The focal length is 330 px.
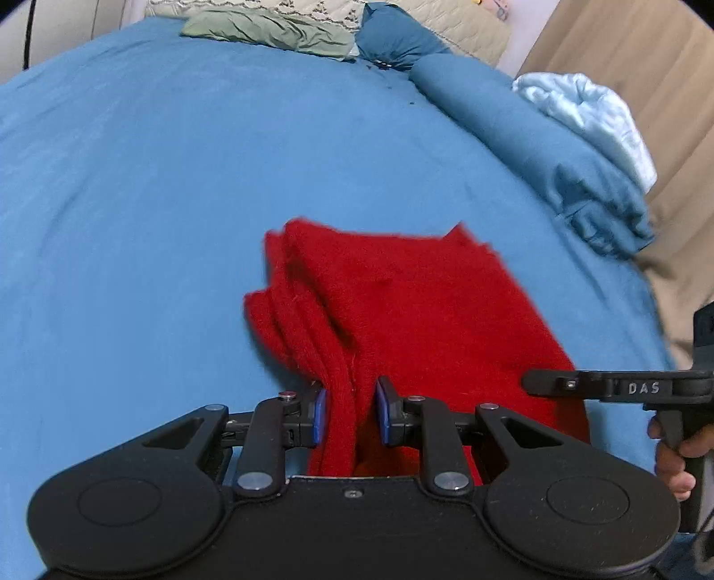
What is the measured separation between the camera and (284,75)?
2.011 feet

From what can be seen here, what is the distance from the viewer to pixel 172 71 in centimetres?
46.2

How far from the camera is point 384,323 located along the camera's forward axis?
0.186 metres

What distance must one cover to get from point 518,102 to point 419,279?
2.480 feet

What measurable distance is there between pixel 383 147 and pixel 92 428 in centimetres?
50.7

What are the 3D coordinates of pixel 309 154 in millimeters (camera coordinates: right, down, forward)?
(-55, -191, 370)

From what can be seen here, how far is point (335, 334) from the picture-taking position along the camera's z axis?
0.165 meters

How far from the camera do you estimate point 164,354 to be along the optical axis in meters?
0.162

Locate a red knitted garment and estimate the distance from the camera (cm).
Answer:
(414, 312), 20.0 cm

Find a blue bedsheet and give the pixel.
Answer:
(156, 200)

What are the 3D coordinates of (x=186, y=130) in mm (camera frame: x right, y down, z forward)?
(-206, -222, 323)

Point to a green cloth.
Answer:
(267, 29)

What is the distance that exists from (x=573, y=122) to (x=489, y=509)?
0.870 m

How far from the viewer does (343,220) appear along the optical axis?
0.990 feet

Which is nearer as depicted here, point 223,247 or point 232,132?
point 223,247

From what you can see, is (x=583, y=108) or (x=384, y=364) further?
(x=583, y=108)

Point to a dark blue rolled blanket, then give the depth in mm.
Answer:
[535,138], 570 mm

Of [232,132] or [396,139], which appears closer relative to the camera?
[232,132]

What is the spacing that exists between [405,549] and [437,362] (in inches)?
5.78

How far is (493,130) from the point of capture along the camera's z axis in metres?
0.660

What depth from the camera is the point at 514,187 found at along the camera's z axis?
58.3cm
